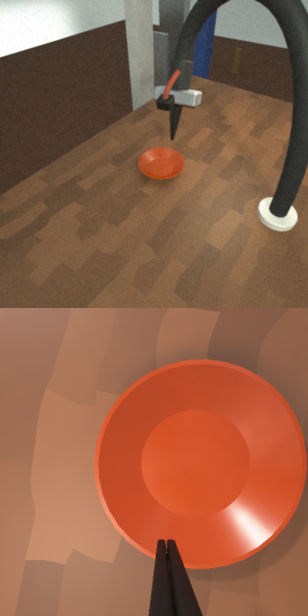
The plate at pixel <200, 463> is at a depth of 23.1 cm.
The real-world distance between the plate at pixel <200, 463> and the point at <29, 515> is approximately 13.7 cm.
The estimated depth of the point at <17, 517> from the camera is 24.2 cm.
The depth of the point at <151, 402> is 21.8 cm.
The camera sees the point at <29, 515> at a depth of 24.1 cm.
Along the camera's viewing axis, the point at <169, 498> is 23.4 cm out.
